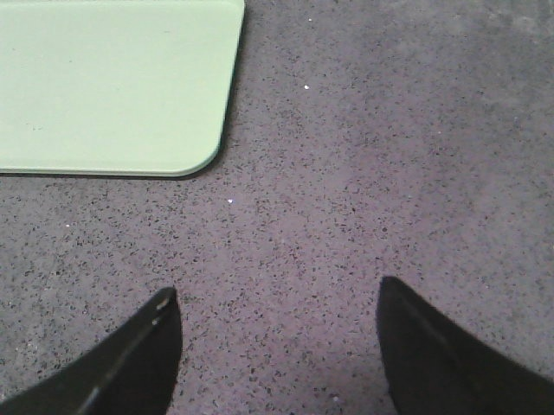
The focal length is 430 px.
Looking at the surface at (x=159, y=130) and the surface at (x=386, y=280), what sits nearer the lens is the surface at (x=386, y=280).
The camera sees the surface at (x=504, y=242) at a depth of 294 mm.
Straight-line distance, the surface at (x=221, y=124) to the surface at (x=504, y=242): 232 mm.
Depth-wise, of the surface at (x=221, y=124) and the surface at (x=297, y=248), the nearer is the surface at (x=297, y=248).
